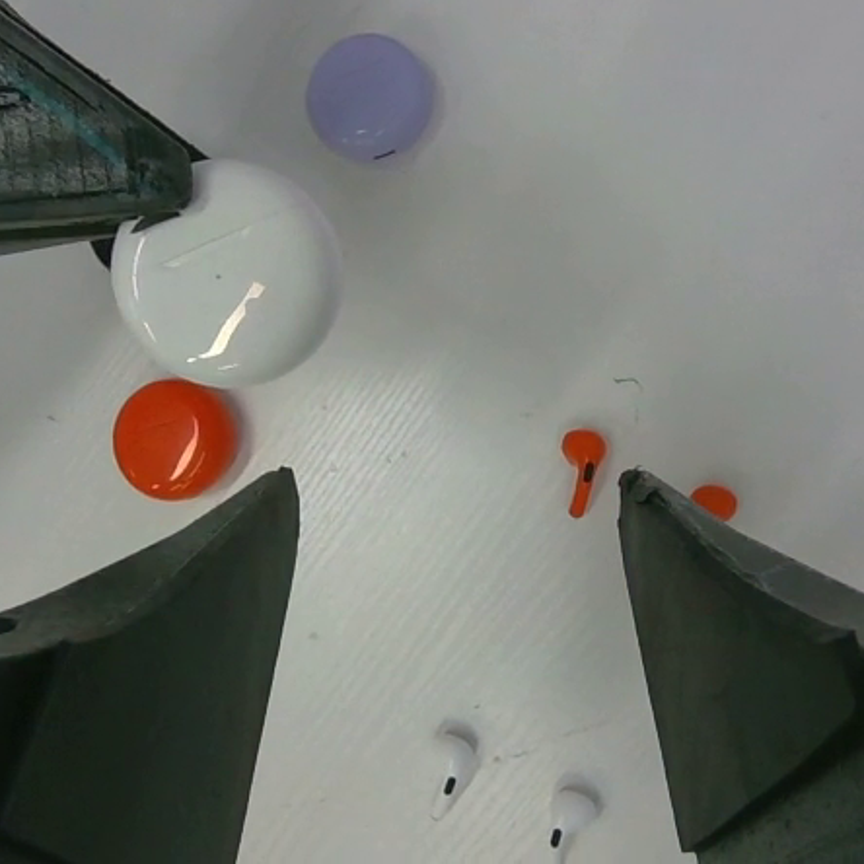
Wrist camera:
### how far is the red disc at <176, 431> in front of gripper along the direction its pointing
approximately 9.7 centimetres

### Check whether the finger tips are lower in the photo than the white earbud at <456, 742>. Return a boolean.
false

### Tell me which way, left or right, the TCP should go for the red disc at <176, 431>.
left

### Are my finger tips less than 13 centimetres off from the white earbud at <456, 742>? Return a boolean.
false

